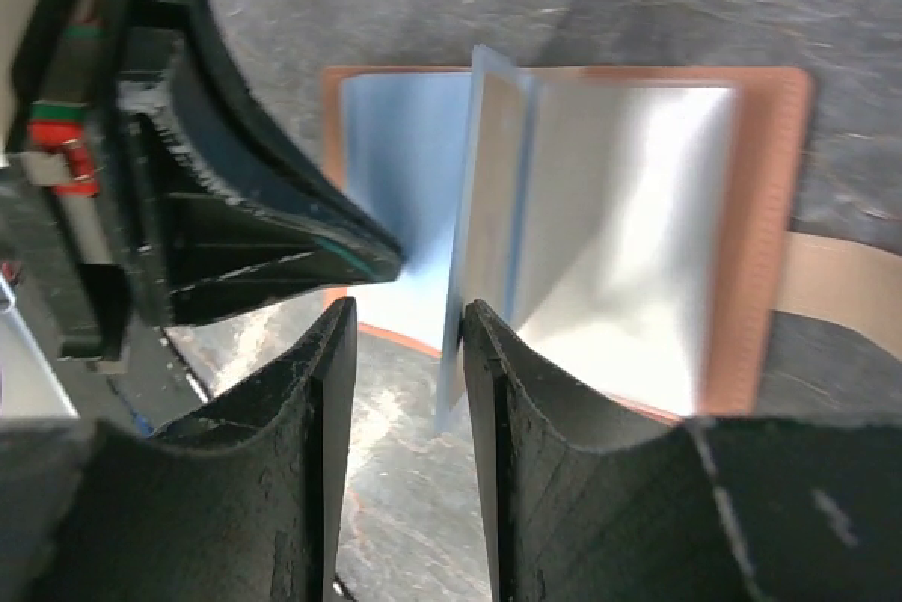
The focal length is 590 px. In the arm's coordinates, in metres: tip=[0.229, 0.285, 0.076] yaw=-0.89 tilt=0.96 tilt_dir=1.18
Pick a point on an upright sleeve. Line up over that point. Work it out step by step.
Upright sleeve: at (487, 180)
Going straight down, the gripper lands at: (497, 285)
Error right in the image ≈ 0.008 m
Error up in the image ≈ 0.034 m
Image right, in the arm's axes = (cos(yaw), sin(yaw)) = (cos(-0.89), sin(-0.89)) = (0.629, -0.777)
Image up, in the arm's axes = (-sin(yaw), cos(yaw)) = (0.777, 0.629)
Move = error right × image right + error up × image up = 0.008 × (0.629, -0.777) + 0.034 × (0.777, 0.629) = (0.031, 0.015) m
New position = tip + move = (0.229, 0.285) + (0.031, 0.015) = (0.260, 0.300) m
Length of the move = √(0.031² + 0.015²) = 0.034 m
Lined up already (within 0.02 m)? 0.034 ≥ 0.02, so no
